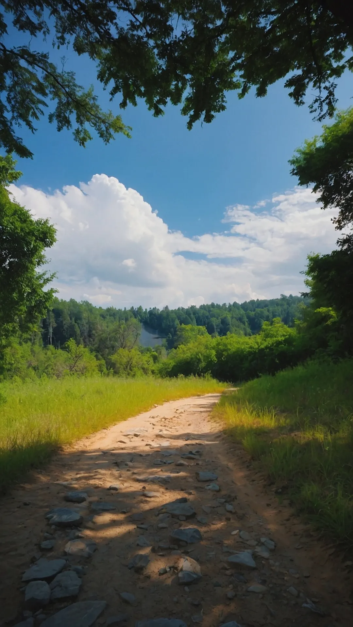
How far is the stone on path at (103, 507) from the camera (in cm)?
351.0
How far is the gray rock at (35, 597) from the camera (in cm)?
211.1
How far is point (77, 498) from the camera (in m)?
3.709
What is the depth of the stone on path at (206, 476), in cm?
454.7
